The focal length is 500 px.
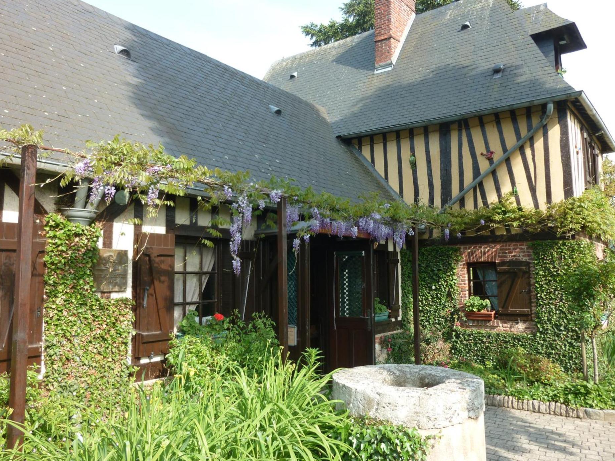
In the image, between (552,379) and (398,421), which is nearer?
(398,421)

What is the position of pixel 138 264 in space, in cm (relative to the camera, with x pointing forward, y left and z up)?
(531, 181, -36)

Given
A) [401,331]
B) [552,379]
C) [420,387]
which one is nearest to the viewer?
[420,387]

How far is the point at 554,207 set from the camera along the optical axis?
26.3ft

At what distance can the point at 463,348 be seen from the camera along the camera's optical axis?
8749 mm

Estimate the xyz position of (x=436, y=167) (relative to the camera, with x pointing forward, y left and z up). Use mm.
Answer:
(9613, -2477, 1206)

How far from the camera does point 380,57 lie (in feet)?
39.3

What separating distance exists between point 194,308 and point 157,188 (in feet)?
7.00

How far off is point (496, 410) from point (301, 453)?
195 inches

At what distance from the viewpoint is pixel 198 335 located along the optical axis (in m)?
5.61

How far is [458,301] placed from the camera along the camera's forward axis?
895 centimetres

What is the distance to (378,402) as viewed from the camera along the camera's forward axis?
3.56 metres

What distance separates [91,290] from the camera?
4.77m

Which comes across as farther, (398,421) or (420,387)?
(420,387)

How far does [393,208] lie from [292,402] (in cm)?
386

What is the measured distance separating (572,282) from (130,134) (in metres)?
6.34

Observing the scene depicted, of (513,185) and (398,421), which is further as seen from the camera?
(513,185)

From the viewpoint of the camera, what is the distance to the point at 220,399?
3291 millimetres

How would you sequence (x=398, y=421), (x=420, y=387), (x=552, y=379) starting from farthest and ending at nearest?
(x=552, y=379)
(x=420, y=387)
(x=398, y=421)

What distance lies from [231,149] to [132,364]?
3321 mm

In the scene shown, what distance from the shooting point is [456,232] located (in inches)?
351

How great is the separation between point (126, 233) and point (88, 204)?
616 millimetres

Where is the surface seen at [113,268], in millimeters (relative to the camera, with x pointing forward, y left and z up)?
(4959, 1941, -378)
